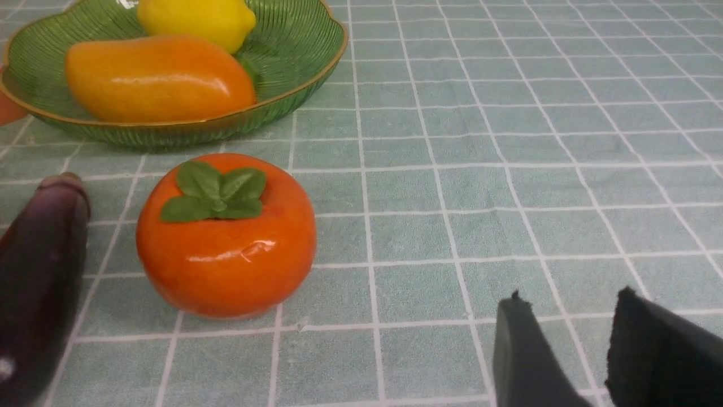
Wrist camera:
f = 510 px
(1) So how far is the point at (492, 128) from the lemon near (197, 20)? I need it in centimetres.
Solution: 24.7 centimeters
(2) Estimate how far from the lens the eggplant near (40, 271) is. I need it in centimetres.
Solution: 23.5 centimeters
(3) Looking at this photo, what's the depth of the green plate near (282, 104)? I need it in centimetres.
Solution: 34.1 centimeters
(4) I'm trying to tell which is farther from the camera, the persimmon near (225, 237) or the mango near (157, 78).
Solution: the mango
